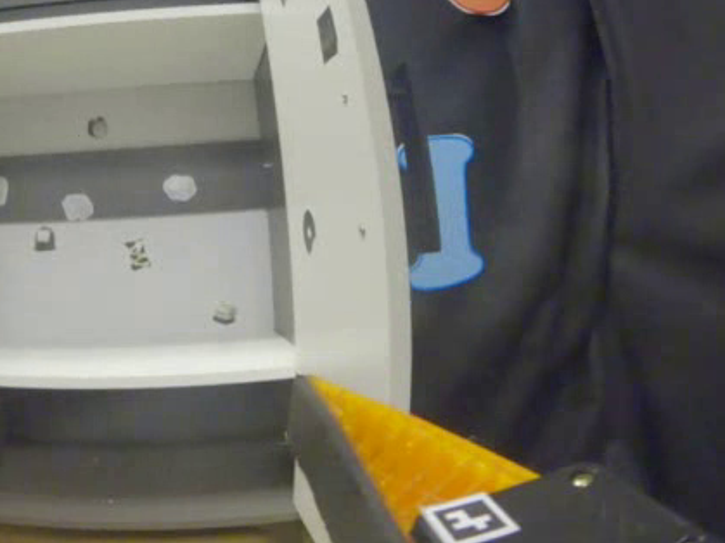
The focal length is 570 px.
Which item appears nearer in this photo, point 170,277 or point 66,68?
point 66,68

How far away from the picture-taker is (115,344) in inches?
29.35

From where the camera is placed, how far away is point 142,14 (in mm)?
501

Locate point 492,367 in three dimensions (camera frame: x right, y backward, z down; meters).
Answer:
(0.279, -1.124, 0.226)

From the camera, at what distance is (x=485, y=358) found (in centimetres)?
111.4

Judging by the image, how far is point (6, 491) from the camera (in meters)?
0.601

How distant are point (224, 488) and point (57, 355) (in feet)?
1.011

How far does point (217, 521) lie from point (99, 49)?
26.99 inches

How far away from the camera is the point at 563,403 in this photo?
1201 millimetres

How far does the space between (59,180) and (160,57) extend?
28.4 centimetres

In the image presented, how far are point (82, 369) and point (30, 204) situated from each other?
1.212 feet

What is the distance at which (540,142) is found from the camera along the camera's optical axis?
1.060m

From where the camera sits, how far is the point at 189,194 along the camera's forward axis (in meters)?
0.813

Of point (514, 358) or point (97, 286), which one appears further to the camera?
point (514, 358)

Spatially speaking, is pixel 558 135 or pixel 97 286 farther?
pixel 558 135

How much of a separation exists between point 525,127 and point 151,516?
3.205 ft

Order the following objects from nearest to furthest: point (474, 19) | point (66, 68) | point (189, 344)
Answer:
1. point (66, 68)
2. point (189, 344)
3. point (474, 19)

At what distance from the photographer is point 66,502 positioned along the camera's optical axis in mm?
606

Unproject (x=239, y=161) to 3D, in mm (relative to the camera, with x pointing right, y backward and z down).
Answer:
(-189, -832, -193)

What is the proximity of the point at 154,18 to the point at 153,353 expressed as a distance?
46.8 centimetres

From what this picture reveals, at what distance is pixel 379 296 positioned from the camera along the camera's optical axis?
359 mm

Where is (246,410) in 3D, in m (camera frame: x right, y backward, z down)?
(-0.175, -0.898, 0.267)

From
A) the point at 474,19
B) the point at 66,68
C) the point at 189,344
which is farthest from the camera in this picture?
the point at 474,19
